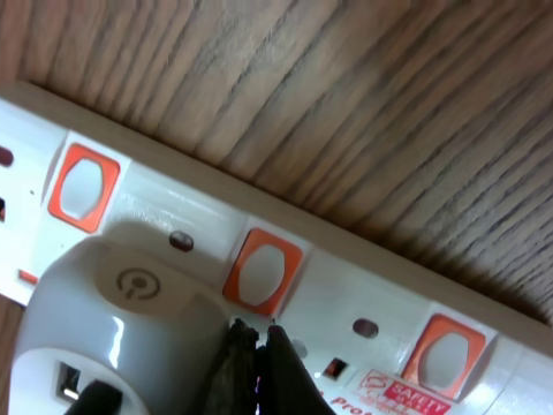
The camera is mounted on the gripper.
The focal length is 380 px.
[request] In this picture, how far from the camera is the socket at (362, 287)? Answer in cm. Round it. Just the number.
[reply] 10
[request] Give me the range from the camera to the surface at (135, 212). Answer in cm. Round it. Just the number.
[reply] 10
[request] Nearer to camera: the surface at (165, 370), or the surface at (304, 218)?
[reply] surface at (165, 370)
